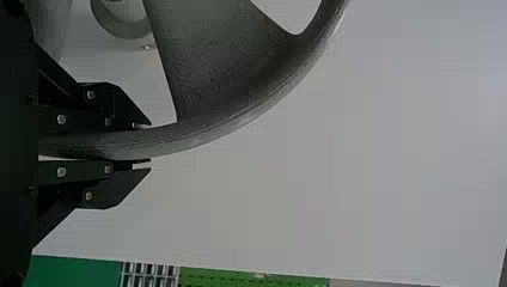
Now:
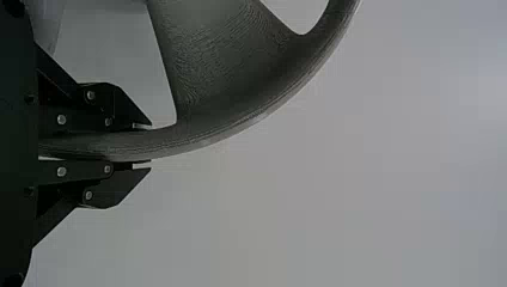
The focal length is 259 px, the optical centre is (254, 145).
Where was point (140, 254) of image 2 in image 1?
[135, 226]
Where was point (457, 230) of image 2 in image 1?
[386, 221]
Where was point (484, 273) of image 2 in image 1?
[407, 255]
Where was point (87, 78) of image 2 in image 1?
hidden
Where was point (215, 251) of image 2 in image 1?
[189, 227]
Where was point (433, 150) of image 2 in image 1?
[368, 157]
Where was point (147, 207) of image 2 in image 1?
[140, 194]
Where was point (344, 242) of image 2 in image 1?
[290, 226]
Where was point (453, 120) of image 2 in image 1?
[388, 133]
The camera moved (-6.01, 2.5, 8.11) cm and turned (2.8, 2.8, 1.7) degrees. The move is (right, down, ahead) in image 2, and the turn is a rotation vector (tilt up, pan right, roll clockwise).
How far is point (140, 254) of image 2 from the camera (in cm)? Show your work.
In image 1: (135, 226)
Lens distortion: small
Corrected for the turn = (135, 226) rotated by (-2.8, -2.8, -1.7) degrees = (120, 246)
Shift in x = 120 - 140 = -20 px
Pixels from centre = 120 - 254 = -134 px
Depth = (focal length * move right - pixels from centre * move ahead) / shift = (259 * (-6.01) - (-134) * 8.11) / (-20) = (-1556.59 - (-1086.74)) / (-20) = -469.85 / (-20) = 23.5 cm
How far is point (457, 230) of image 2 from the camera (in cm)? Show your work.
In image 1: (386, 221)
Lens distortion: small
Corrected for the turn = (386, 221) rotated by (-2.8, -2.8, -1.7) degrees = (375, 229)
Shift in x = 375 - 457 = -82 px
Pixels from centre = 375 - 254 = 121 px
Depth = (focal length * move right - pixels from centre * move ahead) / shift = (259 * (-6.01) - 121 * 8.11) / (-82) = (-1556.59 - 981.31) / (-82) = -2537.9 / (-82) = 31.0 cm
